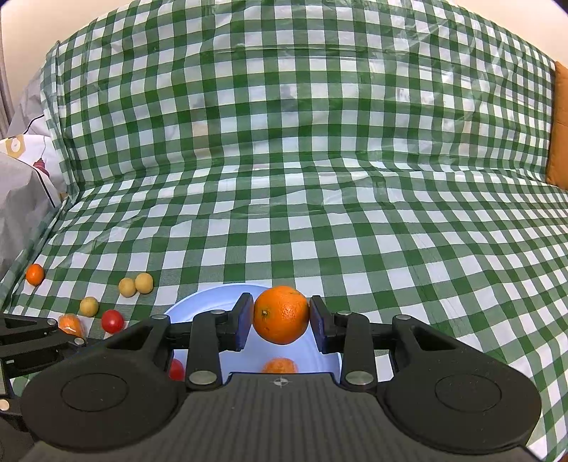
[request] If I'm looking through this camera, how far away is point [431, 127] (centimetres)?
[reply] About 48.9 cm.
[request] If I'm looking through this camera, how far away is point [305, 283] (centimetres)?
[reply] About 32.2 cm.
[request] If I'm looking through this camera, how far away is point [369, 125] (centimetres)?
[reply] About 50.0 cm.
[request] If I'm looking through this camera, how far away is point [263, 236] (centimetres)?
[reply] About 38.1 cm.
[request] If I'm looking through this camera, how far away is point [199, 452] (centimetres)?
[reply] About 3.3 cm.
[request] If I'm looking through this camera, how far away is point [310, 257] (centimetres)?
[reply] About 34.9 cm.
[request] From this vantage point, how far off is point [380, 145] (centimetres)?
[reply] Its depth is about 52.6 cm.
